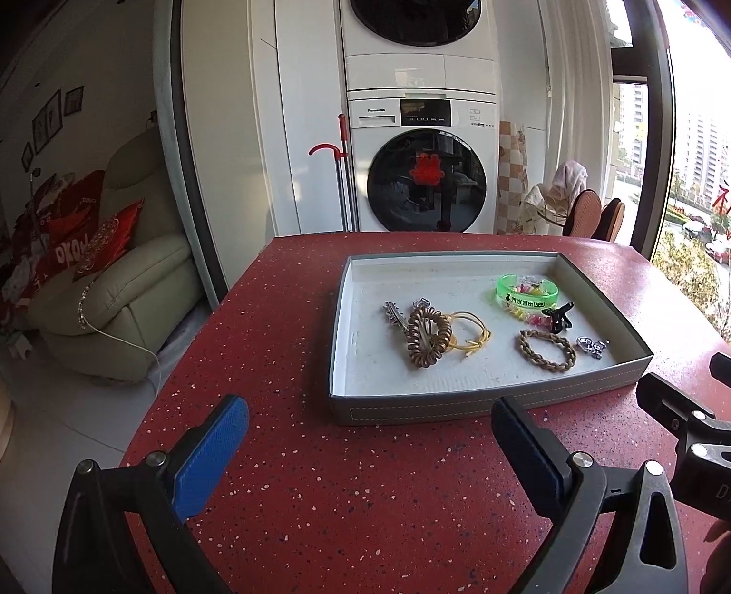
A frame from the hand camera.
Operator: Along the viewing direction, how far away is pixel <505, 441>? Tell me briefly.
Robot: The distance between the lens and pixel <505, 441> is 9.0 cm.
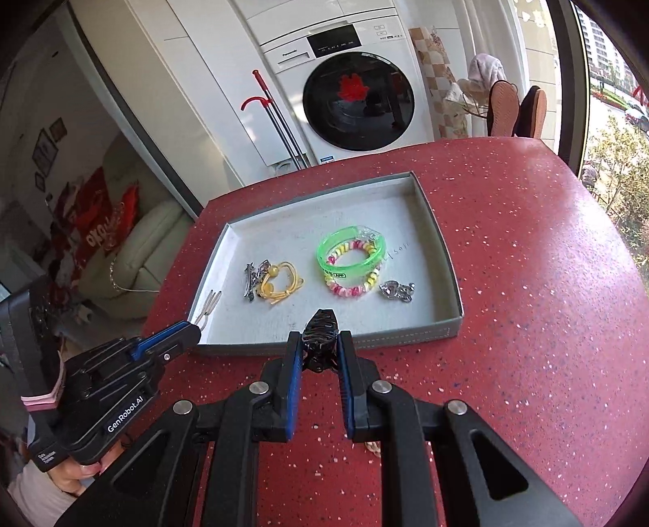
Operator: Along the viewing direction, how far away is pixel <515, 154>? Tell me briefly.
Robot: The distance between the lens and pixel <515, 154> is 30.1 cm.
